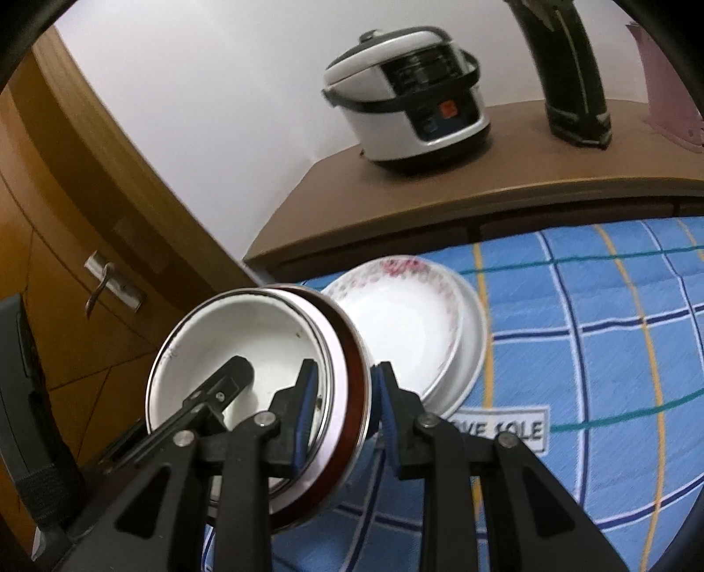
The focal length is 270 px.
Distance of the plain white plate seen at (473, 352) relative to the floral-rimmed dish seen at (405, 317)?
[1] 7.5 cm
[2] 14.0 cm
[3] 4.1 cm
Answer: 1
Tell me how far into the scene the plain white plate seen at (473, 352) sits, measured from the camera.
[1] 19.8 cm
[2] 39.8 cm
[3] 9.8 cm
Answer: 1
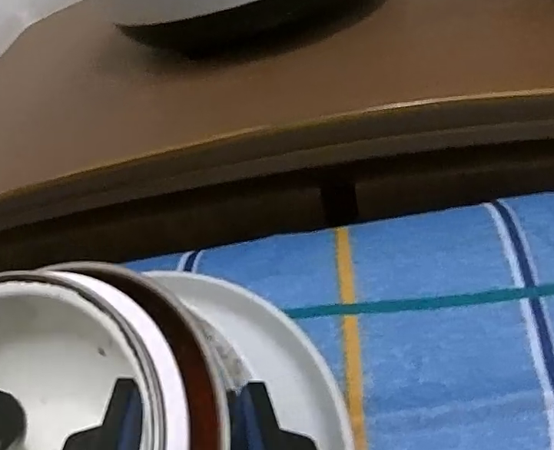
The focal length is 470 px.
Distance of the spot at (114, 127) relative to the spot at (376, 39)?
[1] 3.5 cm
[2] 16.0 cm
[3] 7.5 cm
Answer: 2
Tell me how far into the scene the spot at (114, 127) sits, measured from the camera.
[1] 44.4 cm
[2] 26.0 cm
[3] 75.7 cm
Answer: 2
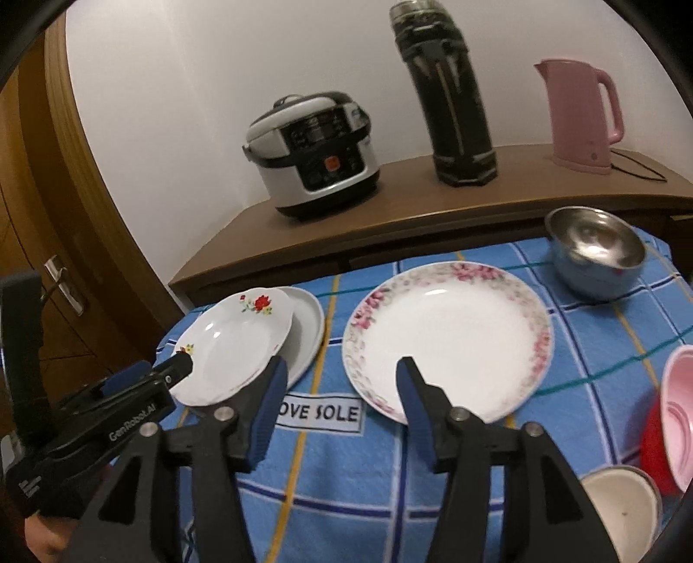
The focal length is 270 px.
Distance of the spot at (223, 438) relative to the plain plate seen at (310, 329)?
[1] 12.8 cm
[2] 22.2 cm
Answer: 2
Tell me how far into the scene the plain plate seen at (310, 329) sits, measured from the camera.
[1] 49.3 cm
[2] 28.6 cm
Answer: 2
